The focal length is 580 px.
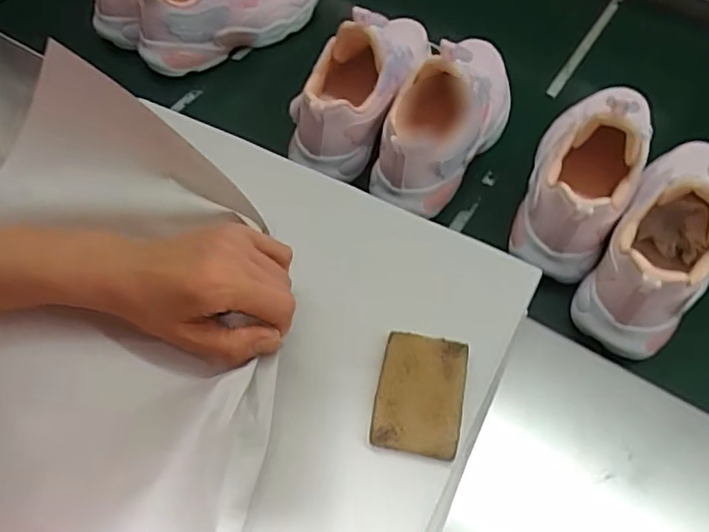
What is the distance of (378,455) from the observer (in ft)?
1.093

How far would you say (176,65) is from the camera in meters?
0.613

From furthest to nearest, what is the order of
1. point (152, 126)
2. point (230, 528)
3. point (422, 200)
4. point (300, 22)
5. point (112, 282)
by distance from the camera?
point (300, 22)
point (422, 200)
point (152, 126)
point (112, 282)
point (230, 528)

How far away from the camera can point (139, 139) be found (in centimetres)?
39.1

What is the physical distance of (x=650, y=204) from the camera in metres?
0.442

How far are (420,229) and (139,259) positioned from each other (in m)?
0.197

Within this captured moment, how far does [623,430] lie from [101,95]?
1.050 meters

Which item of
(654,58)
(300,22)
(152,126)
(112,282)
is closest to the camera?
(112,282)

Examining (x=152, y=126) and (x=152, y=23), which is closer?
(x=152, y=126)

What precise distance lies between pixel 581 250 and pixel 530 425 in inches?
31.07

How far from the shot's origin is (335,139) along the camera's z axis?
1.683 ft

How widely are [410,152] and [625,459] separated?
0.896 meters

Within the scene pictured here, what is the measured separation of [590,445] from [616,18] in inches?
30.51

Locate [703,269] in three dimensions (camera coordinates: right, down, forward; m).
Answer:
(0.250, 0.003, 0.424)

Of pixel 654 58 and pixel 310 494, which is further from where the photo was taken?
pixel 654 58

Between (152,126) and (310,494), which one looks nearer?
(310,494)

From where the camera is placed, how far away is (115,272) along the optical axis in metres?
0.340

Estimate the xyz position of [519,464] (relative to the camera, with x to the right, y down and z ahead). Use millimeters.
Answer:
(340, 408, 1203)

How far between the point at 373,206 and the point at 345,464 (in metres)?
0.191

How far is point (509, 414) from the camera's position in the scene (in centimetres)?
117.5

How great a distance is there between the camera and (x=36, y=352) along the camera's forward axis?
14.56 inches

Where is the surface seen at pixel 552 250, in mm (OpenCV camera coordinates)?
(159, -13, 474)

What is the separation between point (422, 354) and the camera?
1.179 feet
